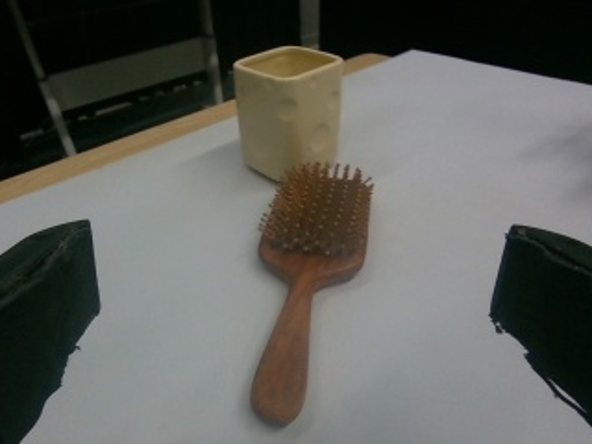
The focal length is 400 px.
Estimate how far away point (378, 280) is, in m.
0.30
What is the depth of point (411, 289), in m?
0.29
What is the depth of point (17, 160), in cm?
172.7
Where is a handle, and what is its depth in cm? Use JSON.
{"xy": [282, 369], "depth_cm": 22.8}
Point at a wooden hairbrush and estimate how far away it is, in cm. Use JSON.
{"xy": [315, 221], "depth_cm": 31.8}
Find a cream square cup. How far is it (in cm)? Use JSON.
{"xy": [296, 87], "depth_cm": 34.3}
